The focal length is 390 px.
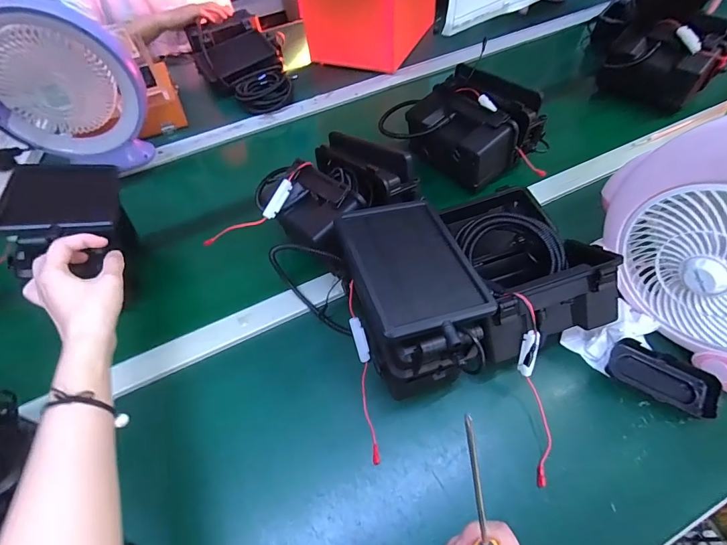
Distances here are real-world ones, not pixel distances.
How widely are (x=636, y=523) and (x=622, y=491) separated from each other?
0.096ft

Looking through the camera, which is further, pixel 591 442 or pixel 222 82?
pixel 222 82

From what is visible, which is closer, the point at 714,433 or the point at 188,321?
the point at 714,433

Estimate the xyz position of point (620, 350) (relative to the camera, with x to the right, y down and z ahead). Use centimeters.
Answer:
(30.2, 9.2, 45.7)

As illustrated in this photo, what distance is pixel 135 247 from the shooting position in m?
0.610

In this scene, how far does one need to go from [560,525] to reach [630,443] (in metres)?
0.119

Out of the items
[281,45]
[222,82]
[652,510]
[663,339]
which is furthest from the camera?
[281,45]

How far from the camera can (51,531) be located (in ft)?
0.880

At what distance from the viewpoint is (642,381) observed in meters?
0.447

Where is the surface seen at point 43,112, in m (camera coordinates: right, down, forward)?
(-0.528, -0.264, 0.642)

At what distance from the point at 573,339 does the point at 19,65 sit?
34.86 inches

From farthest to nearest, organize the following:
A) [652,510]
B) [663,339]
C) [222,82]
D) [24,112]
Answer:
1. [222,82]
2. [24,112]
3. [663,339]
4. [652,510]

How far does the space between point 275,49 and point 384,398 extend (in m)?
0.792

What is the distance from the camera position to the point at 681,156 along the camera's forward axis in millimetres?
386

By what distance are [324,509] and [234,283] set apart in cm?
43.1

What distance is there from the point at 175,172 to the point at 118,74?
203 mm

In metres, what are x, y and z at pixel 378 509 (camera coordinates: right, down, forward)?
(0.015, 0.245, 0.401)

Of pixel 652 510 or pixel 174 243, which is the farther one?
pixel 174 243

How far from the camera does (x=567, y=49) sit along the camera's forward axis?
1.101 meters

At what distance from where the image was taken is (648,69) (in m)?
0.701

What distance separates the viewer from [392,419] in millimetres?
458

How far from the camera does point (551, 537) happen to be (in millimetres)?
380

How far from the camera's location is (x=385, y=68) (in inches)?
33.74
